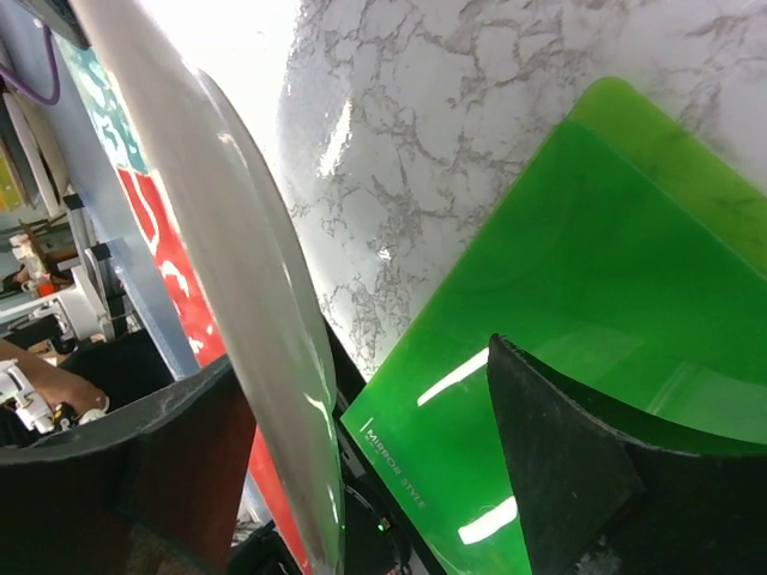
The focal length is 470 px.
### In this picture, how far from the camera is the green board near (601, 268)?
13.8 cm.

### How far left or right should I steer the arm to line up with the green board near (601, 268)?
Right by 6.7 cm.

